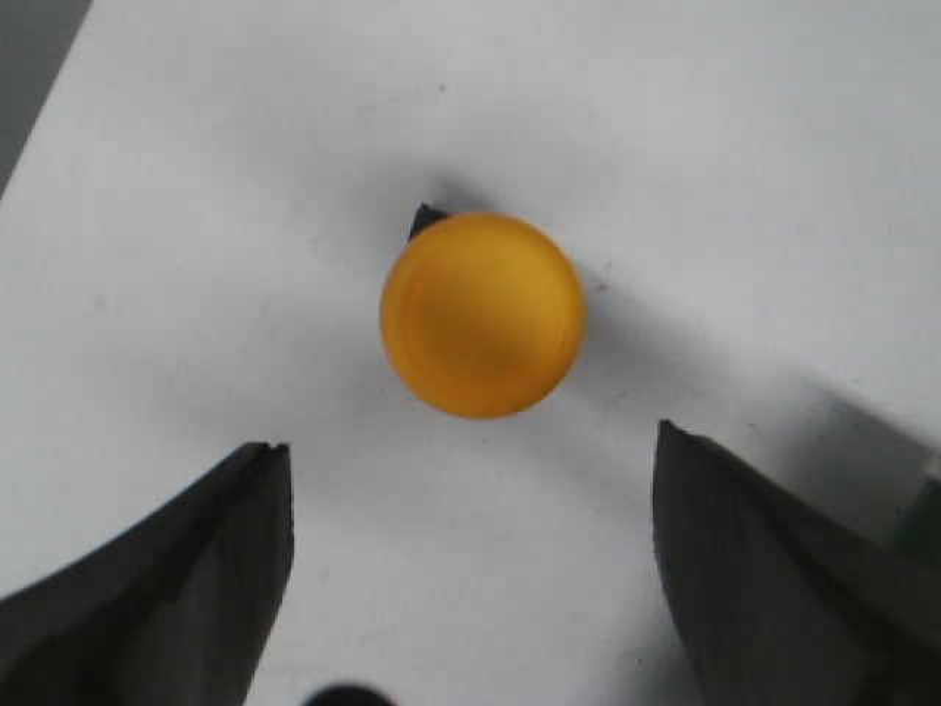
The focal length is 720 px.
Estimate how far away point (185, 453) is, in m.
0.21
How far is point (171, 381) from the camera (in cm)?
21.1
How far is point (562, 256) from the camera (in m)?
0.14
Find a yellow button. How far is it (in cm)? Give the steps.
Location: (481, 316)
Endpoints: (482, 214), (482, 416)
Apparent size = 416 − 214 = 202 px
Actual size ≈ 3.8 cm
Depth = focal length × actual size ÷ apparent size = 720 × 3.8 ÷ 202 = 13.5 cm
